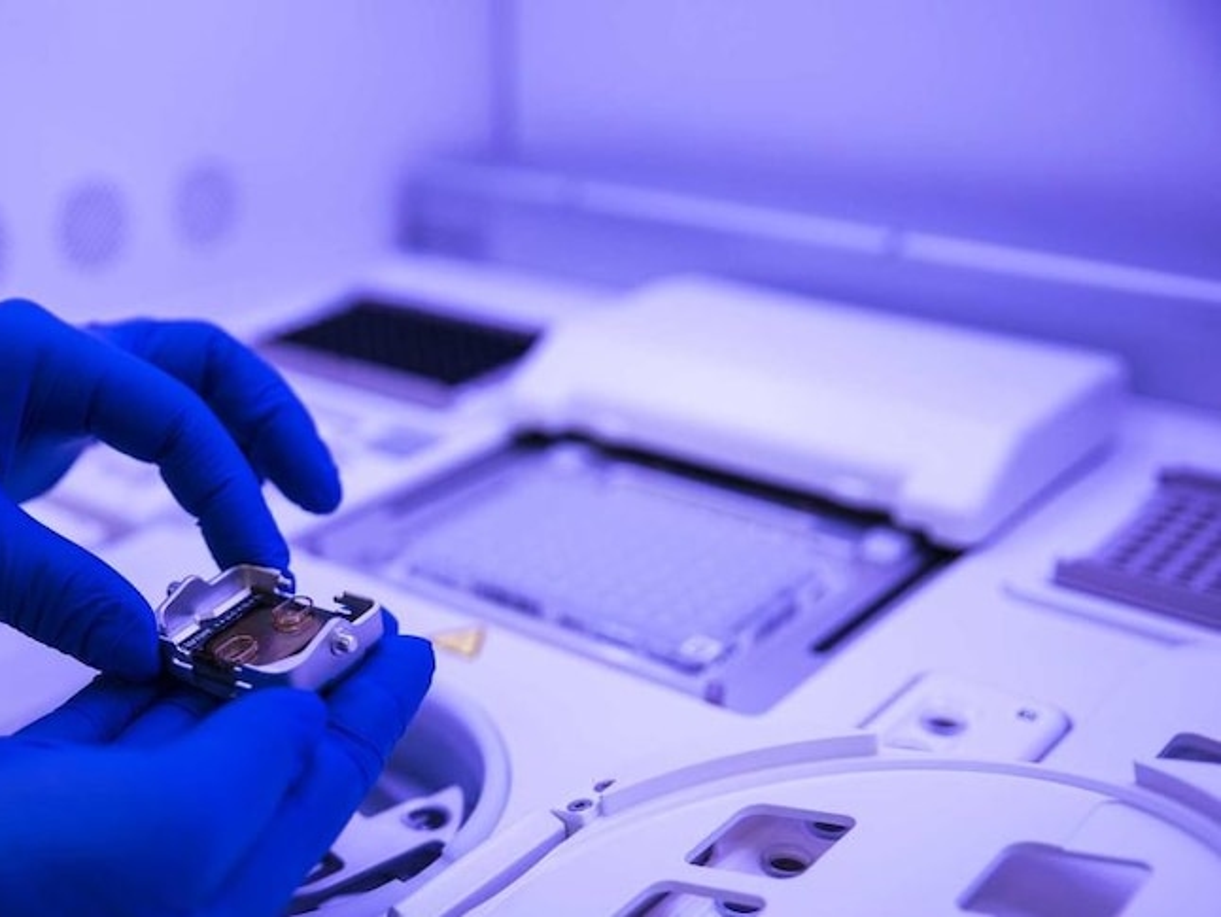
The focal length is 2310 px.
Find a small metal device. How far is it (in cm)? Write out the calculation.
Pixel: (261, 632)
Edges: (157, 628), (380, 636)
Span in pixels = √((380 - 157)² + (636 - 628)²) = 223 px
Real span ≈ 6.1 cm
Depth = focal length × real span / span in pixels = 2310 × 6.1 / 223 = 63.2 cm
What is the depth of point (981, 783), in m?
0.628
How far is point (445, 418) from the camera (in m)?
0.917
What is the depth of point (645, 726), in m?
0.690
